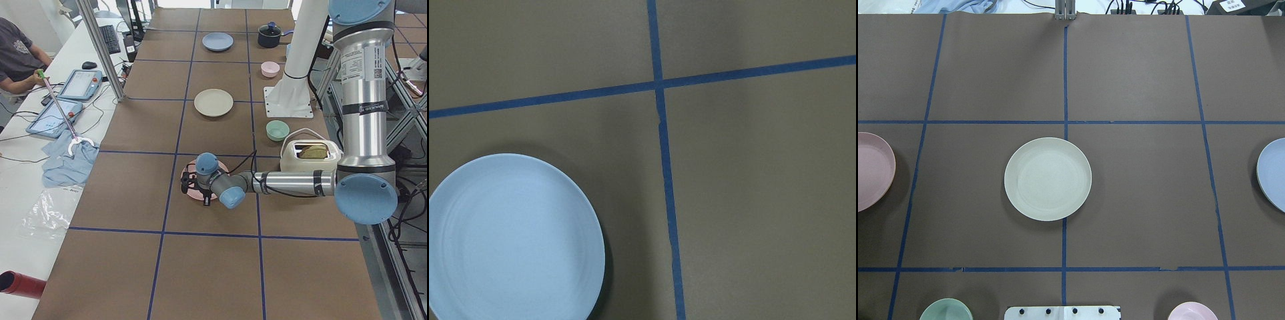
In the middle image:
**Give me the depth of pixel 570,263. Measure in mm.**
approximately 364 mm

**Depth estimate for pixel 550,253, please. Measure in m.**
approximately 0.368 m

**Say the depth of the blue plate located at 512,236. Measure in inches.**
approximately 14.7 in

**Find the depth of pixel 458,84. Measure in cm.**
approximately 38.8 cm

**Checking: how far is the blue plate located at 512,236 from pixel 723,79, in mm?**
approximately 313 mm

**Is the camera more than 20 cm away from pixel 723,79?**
yep

